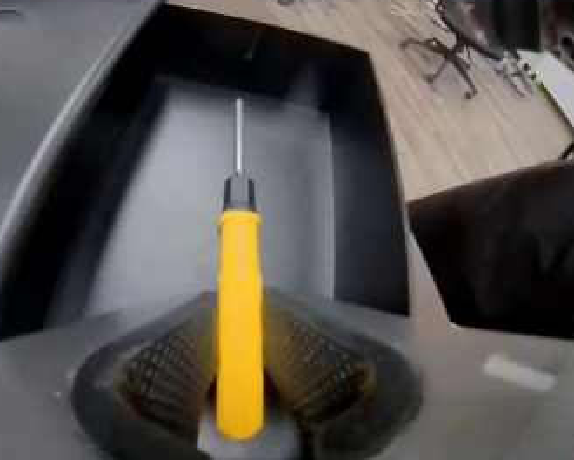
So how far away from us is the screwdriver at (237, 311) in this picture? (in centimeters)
11.6
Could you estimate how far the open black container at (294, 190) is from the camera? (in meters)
0.149
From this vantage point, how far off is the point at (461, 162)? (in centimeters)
139.7
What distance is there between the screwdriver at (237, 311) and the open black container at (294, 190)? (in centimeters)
7.1
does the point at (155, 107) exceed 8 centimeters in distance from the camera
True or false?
true
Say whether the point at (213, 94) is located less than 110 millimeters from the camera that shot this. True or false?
false
